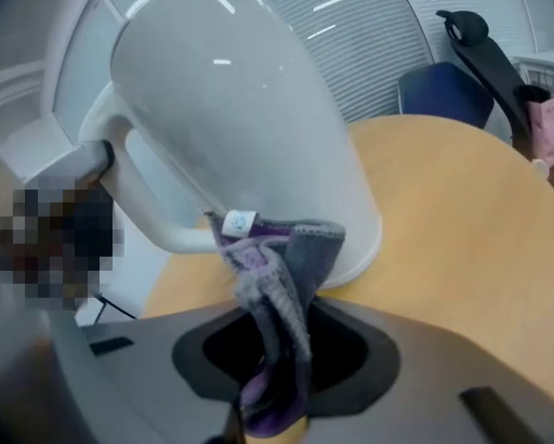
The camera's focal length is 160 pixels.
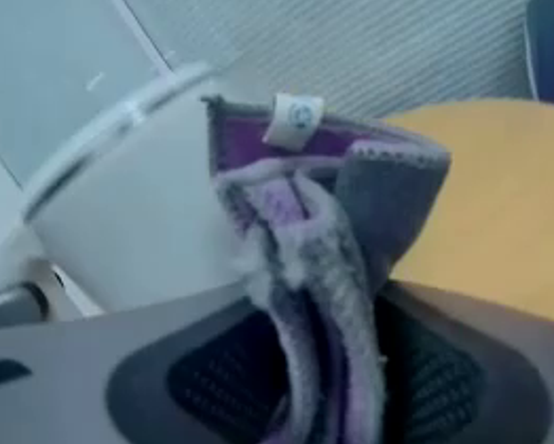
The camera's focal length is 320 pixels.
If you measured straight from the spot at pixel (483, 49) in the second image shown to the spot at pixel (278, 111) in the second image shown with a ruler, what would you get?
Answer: Approx. 29.4 inches
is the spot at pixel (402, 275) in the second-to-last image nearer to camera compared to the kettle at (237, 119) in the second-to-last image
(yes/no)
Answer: No
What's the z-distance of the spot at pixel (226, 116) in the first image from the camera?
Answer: Approx. 2.6 inches
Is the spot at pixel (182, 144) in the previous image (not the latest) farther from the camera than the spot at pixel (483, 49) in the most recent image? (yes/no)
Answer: No
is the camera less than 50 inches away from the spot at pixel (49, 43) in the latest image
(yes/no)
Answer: Yes
